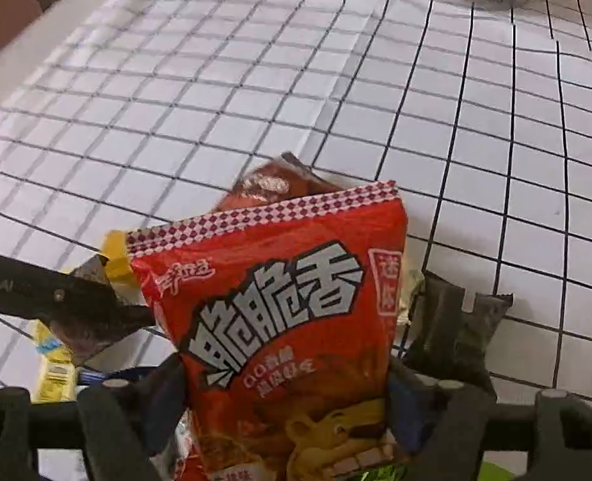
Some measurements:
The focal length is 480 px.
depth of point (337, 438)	12.5 cm.
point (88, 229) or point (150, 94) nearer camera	Point (88, 229).
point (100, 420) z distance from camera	7.6 cm.
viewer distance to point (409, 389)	10.7 cm.
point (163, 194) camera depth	33.9 cm.
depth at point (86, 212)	33.5 cm.
